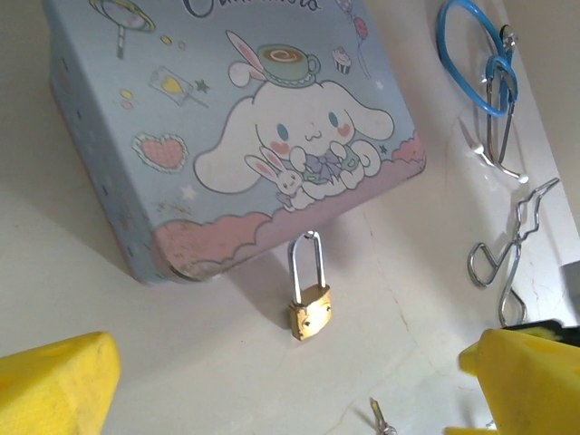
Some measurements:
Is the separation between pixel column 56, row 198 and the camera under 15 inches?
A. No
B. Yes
B. Yes
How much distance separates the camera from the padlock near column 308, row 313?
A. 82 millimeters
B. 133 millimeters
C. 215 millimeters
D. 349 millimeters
C. 215 millimeters
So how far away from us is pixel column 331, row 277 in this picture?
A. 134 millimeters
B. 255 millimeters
B. 255 millimeters
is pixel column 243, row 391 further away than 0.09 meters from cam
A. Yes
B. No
A. Yes
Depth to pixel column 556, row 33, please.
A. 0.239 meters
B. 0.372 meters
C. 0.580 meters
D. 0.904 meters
C. 0.580 meters
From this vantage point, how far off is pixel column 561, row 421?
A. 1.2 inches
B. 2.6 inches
B. 2.6 inches
